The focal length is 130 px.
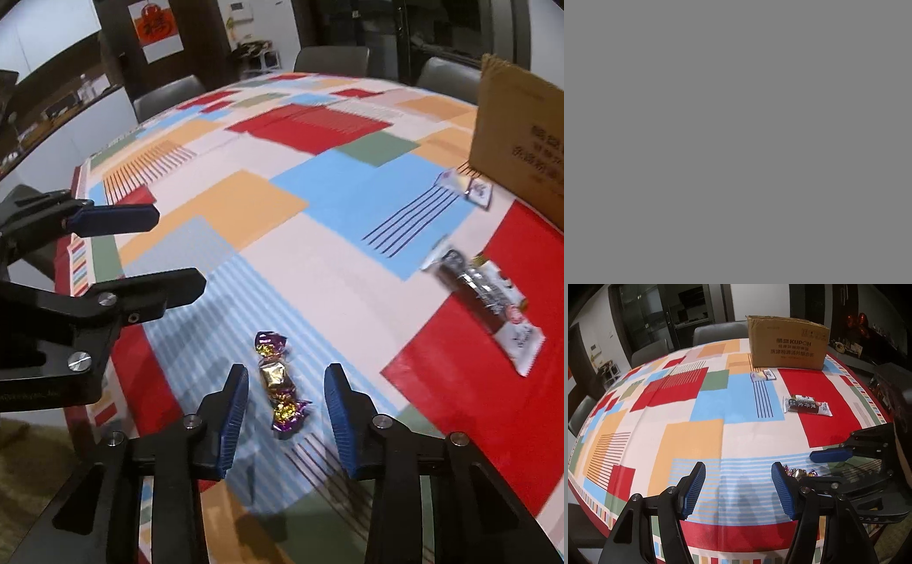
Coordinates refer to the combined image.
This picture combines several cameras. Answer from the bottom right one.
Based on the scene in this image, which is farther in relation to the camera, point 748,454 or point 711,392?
point 711,392

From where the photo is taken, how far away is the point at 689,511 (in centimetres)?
7.0

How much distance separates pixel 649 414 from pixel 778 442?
12.38 inches

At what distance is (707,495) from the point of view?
16.6cm

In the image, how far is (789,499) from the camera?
7.2 centimetres

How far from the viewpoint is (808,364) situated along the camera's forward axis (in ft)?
1.088

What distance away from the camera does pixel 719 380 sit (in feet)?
1.105

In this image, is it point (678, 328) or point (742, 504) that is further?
point (678, 328)

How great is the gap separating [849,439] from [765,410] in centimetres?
16.4

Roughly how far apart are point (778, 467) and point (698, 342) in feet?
2.795

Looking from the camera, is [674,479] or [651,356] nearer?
[674,479]

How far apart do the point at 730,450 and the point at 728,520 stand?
0.108 meters

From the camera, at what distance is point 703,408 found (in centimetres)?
27.3

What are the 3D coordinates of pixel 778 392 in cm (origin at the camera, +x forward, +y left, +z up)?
(28.2, -9.2, 8.6)

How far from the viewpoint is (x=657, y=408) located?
299 mm

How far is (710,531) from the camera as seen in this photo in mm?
135

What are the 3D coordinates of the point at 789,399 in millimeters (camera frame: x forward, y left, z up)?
(239, -100, 60)
